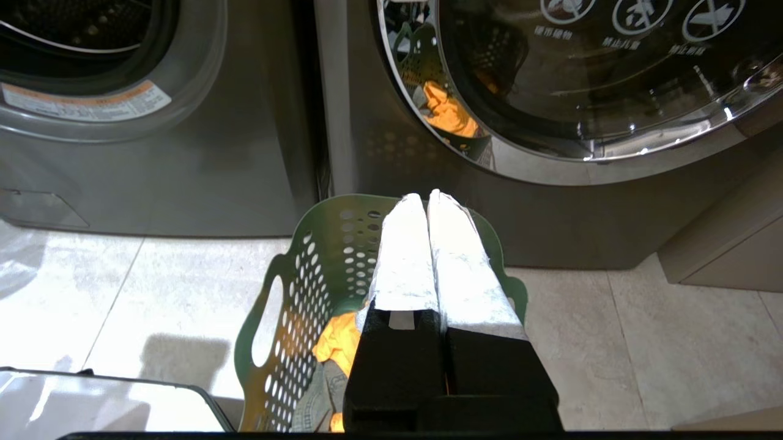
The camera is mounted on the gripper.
I'm about to grab the yellow garment at (449,118). How wide is it? Use a full sentence. A grasp on the yellow garment at (449,118) requires a jaw opening of about 1.7 in.
Determine the distance from the grey garment at (319,404) to the yellow garment at (449,118). Use a full sentence. As the crow flies, the grey garment at (319,404) to the yellow garment at (449,118) is 17.1 in.
